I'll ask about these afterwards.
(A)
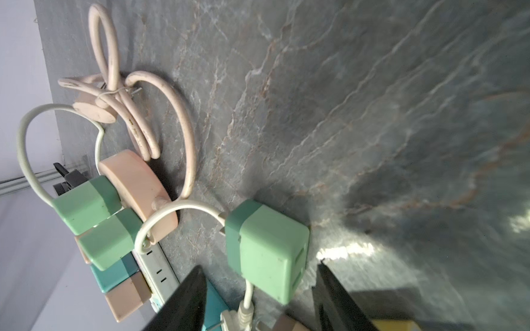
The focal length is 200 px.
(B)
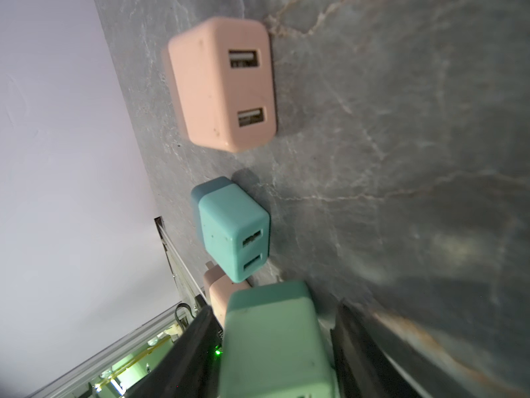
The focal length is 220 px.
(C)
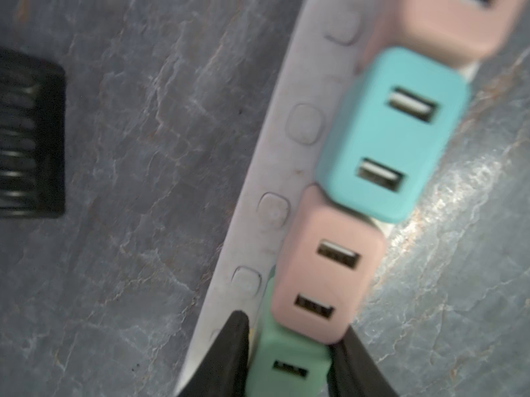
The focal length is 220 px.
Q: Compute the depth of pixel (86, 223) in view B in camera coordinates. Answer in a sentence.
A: It's roughly 42.8 cm from the lens.
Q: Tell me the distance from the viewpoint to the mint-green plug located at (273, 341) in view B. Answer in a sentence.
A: It's about 8.7 cm away.
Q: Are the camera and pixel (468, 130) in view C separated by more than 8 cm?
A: Yep
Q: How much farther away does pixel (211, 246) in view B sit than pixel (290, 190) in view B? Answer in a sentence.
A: I'd say 3.4 cm.
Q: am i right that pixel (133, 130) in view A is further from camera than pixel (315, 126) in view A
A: Yep
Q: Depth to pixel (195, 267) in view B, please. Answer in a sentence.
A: Pixel (195, 267) in view B sits about 34.0 cm away.
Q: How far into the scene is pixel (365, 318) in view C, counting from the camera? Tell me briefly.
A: Roughly 15.1 cm.
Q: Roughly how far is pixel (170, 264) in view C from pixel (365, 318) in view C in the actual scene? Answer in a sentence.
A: It comes to 14.0 cm.
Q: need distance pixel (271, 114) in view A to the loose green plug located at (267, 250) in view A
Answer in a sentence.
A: They're about 6.7 cm apart.
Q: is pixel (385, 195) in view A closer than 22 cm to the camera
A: Yep
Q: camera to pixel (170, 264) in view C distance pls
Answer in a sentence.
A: The camera is 16.2 cm from pixel (170, 264) in view C.
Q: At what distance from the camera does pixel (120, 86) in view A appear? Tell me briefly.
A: 17.7 cm, roughly.
